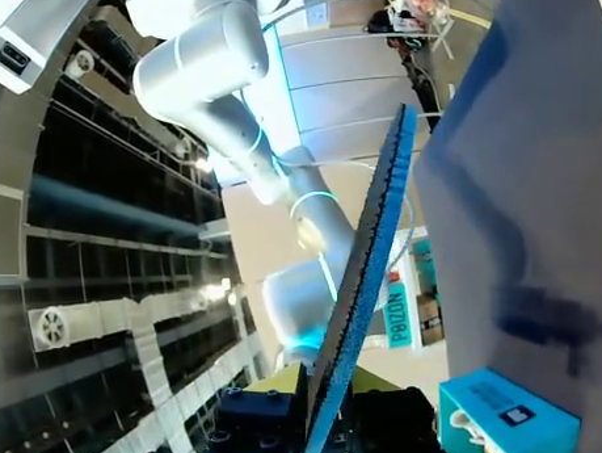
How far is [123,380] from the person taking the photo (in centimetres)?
354.8

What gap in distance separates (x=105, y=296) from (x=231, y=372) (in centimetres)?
382.5

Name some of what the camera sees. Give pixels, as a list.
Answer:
- insole (366, 252)

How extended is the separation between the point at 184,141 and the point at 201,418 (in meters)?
6.53

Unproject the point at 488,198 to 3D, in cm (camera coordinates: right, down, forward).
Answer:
(37.8, -6.7, 47.1)

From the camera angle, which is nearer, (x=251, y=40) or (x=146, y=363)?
(x=251, y=40)

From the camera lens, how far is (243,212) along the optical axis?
217.2 cm

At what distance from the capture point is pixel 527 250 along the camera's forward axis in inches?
13.95

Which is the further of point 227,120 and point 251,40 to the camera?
point 227,120

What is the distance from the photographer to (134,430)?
10.251 feet

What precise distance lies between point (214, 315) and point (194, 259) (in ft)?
4.94

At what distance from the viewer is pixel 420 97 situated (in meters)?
2.18

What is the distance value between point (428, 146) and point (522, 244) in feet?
1.50

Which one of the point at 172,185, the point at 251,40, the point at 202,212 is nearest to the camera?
the point at 251,40

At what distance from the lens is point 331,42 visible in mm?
2246

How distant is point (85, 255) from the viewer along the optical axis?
3.55 m

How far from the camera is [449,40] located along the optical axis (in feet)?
4.85

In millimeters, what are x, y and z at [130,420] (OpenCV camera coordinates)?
(-3069, 3178, 3221)
